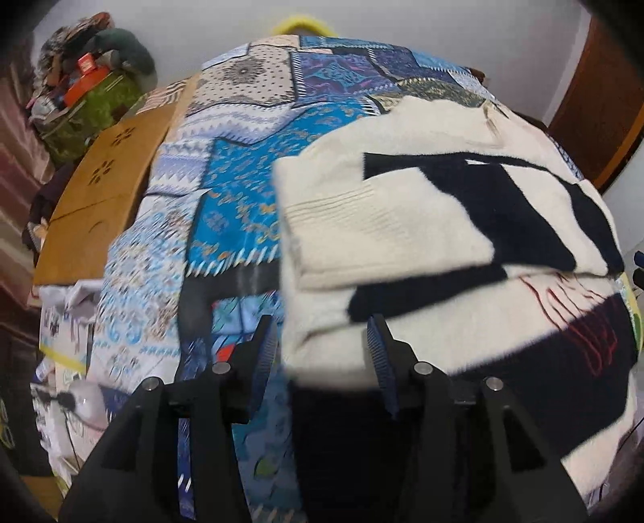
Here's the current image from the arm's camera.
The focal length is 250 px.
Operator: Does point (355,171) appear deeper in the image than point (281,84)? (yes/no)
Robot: no
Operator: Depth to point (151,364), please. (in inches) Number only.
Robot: 6.7
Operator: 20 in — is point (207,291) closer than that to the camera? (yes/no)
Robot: yes
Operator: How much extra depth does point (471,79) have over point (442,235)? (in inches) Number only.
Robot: 12.0
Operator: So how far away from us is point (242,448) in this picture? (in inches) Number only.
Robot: 4.5
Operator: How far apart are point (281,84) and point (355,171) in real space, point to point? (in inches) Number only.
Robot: 14.6
